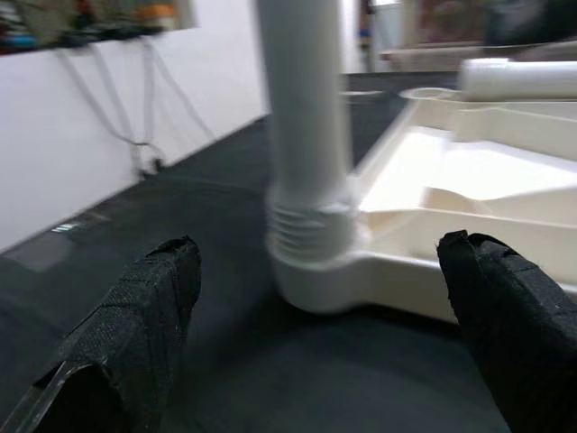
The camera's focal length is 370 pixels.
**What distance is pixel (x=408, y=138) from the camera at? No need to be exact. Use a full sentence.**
Pixel (x=408, y=138) lies at roughly 41 centimetres from the camera.

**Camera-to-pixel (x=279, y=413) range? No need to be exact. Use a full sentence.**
The depth of pixel (x=279, y=413) is 16 centimetres.

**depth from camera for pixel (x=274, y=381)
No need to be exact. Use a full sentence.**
From the lens, pixel (x=274, y=381) is about 18 centimetres away.

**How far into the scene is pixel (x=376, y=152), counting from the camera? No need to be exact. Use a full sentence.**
Judging by eye, pixel (x=376, y=152) is 30 centimetres from the camera.

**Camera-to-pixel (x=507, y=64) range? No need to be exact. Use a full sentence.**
Pixel (x=507, y=64) is at a depth of 38 centimetres.

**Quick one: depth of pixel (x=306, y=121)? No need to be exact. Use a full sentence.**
The range from the camera to pixel (x=306, y=121) is 15 centimetres.

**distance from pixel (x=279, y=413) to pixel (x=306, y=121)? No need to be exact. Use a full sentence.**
The distance from pixel (x=279, y=413) to pixel (x=306, y=121) is 13 centimetres.

